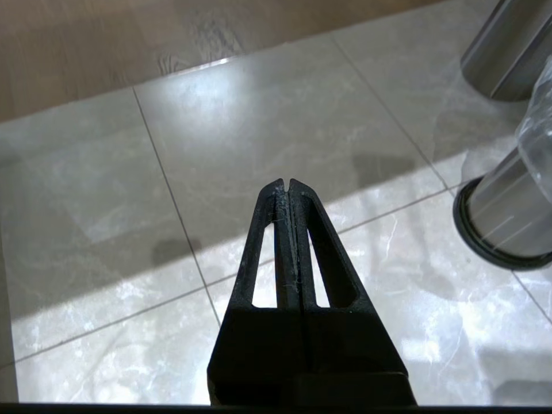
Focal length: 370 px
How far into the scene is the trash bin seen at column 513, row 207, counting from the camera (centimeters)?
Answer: Roughly 73.1 centimeters.
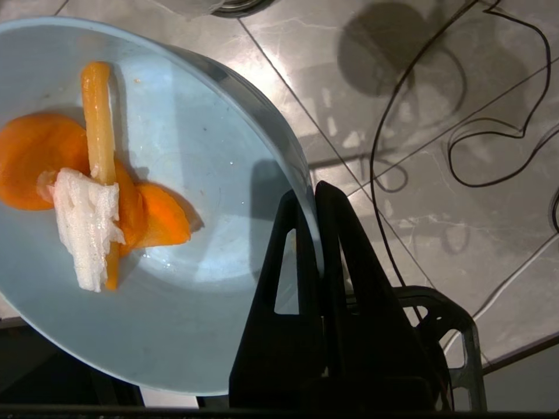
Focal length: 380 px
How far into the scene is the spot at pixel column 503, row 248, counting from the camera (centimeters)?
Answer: Roughly 77.7 centimeters.
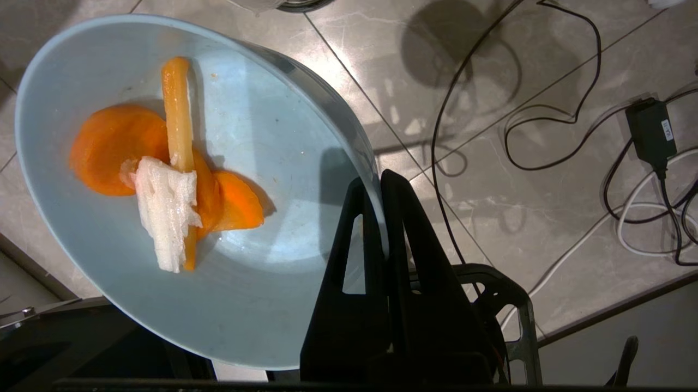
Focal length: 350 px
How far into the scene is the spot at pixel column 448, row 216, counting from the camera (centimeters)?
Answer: Roughly 78.8 centimeters.
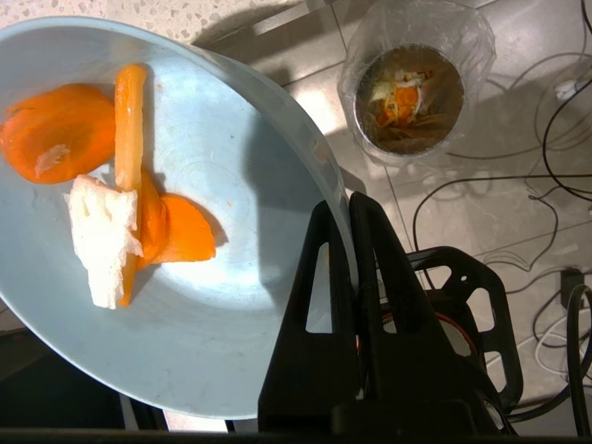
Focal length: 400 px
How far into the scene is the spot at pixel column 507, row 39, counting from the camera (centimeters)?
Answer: Roughly 92.2 centimeters.
